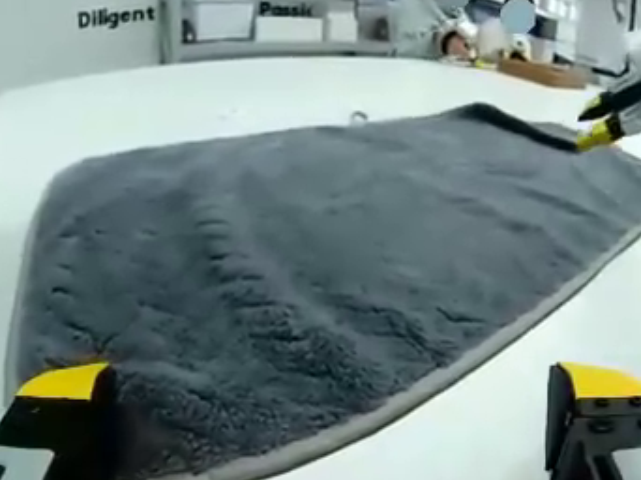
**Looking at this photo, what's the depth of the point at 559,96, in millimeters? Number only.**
942

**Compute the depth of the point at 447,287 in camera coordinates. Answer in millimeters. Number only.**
207

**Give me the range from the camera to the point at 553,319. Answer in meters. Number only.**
0.192

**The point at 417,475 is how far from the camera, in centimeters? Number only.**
12.3

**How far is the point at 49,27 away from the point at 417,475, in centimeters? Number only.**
277.7

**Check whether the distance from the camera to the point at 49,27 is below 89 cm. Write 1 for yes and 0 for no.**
0

